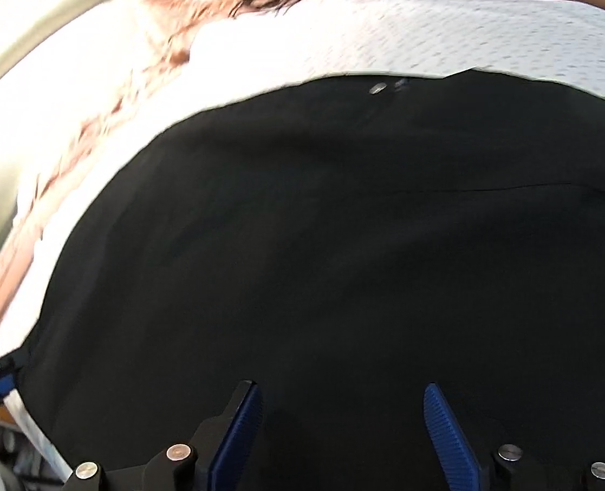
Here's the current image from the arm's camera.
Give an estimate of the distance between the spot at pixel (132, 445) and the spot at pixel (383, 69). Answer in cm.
Approximately 44.0 centimeters.
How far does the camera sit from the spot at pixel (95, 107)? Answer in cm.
I'd estimate 74.3 centimeters.
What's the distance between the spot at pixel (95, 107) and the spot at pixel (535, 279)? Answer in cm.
101.4 centimeters or so.
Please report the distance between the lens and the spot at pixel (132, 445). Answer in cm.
14.6 centimeters, roughly.
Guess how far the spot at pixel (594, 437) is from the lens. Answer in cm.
That's 7.7 centimeters.
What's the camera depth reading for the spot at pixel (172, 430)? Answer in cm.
Around 14.4 centimeters.
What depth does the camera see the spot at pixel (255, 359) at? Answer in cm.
15.8 centimeters from the camera.
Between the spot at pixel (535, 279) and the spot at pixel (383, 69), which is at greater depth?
The spot at pixel (383, 69) is the more distant one.
